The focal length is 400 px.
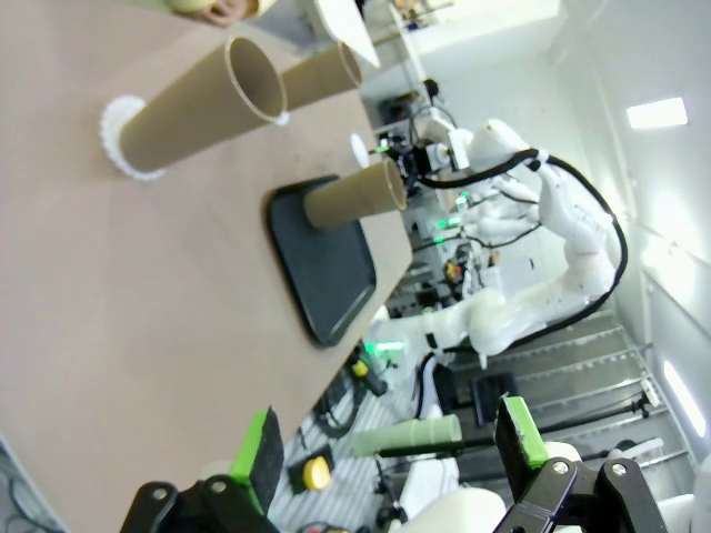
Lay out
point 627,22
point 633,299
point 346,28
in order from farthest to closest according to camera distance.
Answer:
point 633,299, point 627,22, point 346,28

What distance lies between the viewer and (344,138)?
3.149ft

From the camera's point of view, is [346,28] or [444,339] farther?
[346,28]

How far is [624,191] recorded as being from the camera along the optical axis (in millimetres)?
3845

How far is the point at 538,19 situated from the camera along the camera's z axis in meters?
3.34

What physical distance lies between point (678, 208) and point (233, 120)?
157.48 inches

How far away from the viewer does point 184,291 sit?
1.303ft

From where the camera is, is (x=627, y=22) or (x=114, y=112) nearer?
(x=114, y=112)

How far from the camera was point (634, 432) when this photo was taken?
9.750 feet

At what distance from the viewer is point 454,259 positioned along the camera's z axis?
2.56 meters

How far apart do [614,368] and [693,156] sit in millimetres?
2707

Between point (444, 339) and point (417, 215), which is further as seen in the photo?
point (417, 215)

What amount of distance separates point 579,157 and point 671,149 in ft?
6.81

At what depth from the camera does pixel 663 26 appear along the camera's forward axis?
2.09 meters

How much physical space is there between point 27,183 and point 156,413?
9.15 inches

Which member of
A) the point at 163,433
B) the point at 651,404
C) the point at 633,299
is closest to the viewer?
the point at 163,433

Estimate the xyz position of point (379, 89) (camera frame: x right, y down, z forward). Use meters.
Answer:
(0.265, -2.101, 4.330)

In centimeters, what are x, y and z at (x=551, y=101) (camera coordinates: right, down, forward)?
(260.8, -227.6, 463.6)

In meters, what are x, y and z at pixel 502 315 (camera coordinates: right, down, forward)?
(0.381, 0.115, 1.002)

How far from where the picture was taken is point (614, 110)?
3.49 meters

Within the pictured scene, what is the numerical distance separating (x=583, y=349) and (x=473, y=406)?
2.20 meters

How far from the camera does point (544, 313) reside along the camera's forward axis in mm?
969

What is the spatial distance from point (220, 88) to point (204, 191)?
198 millimetres
